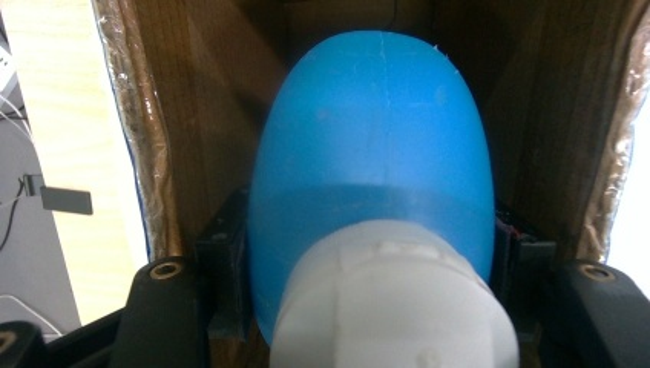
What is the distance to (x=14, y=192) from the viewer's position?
105.6cm

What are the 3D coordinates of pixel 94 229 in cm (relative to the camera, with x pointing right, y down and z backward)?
(-20.8, 4.0, -29.7)

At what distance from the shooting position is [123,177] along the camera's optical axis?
27.6cm

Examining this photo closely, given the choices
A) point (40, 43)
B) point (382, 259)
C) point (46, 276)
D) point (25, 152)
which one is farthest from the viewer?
point (46, 276)

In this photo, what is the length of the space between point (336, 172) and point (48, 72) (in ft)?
0.957

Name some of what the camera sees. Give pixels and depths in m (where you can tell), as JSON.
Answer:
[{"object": "white cap", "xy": [390, 299], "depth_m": 0.052}, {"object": "blue bottle", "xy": [371, 152], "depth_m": 0.070}, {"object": "box", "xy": [192, 100]}]

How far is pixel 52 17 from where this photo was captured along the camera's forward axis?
23.7 cm

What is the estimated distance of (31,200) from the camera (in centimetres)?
106.0

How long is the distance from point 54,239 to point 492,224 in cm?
140.6

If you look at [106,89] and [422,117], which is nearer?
[422,117]

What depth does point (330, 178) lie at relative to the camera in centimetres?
7.1

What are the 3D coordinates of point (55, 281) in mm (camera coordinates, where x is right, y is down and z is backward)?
(-953, 341, -1168)

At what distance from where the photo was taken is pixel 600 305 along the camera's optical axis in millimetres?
59

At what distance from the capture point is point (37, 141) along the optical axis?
0.273 meters

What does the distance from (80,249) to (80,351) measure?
304 millimetres

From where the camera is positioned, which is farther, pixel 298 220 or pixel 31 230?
pixel 31 230

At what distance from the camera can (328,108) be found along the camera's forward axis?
73mm
